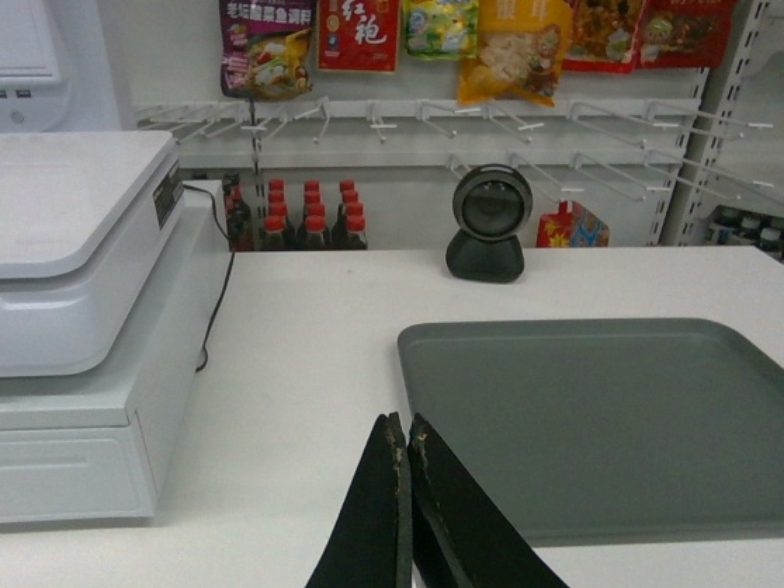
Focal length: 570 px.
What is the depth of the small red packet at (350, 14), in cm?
99.4
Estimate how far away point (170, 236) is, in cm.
53.5
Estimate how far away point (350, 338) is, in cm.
58.3
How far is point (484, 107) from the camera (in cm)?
108.4
